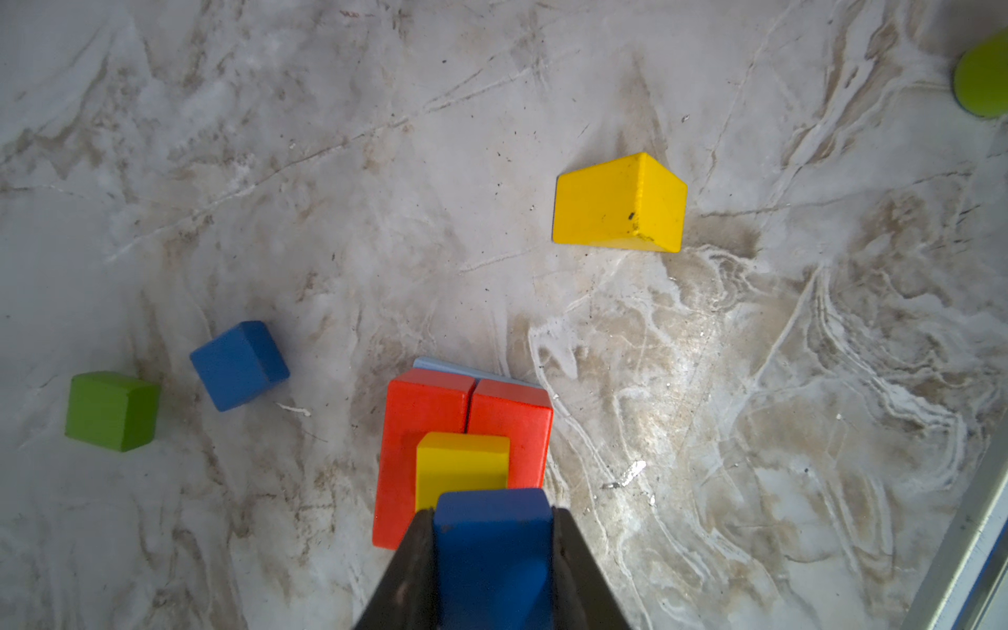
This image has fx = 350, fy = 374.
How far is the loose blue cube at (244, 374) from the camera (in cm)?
15.3
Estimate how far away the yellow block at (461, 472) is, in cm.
11.2
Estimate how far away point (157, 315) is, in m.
0.18
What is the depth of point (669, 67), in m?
0.16
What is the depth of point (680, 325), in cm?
16.5
